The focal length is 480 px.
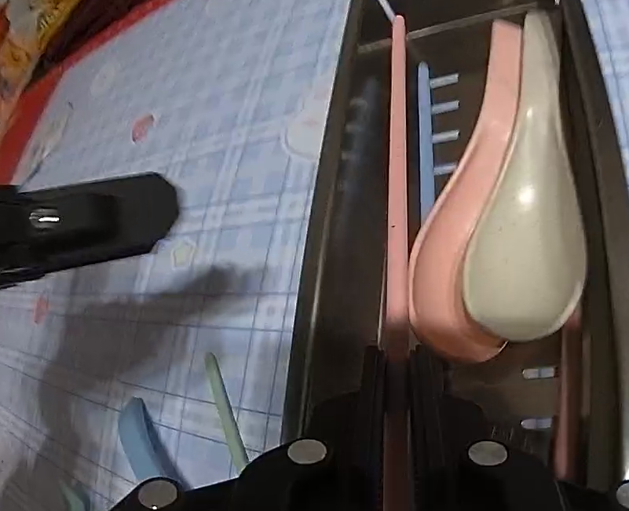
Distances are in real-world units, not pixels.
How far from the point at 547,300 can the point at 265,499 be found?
0.09 m

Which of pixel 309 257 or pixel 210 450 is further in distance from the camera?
pixel 210 450

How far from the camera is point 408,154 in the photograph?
0.17m

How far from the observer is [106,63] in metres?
0.48

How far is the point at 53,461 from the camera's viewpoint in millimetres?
263

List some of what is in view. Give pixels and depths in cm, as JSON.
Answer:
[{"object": "chopstick", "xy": [396, 198], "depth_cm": 15.0}, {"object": "long tray", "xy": [601, 151], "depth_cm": 10.8}]

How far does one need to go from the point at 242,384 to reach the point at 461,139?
0.14m

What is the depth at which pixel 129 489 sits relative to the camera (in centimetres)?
21.5

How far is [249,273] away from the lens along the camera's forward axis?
22.0 cm

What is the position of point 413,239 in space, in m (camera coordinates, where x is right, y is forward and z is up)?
(0.032, 0.152, 0.005)

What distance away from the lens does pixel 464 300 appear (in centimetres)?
13.0

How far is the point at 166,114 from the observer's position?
0.33 m

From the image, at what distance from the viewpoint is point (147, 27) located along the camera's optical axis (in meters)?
0.45

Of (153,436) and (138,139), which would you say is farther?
(138,139)

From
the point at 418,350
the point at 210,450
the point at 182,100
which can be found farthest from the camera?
the point at 182,100

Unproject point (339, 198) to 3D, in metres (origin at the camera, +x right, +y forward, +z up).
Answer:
(0.008, 0.158, 0.019)

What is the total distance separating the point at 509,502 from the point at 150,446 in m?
0.18

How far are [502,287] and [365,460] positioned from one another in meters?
0.07
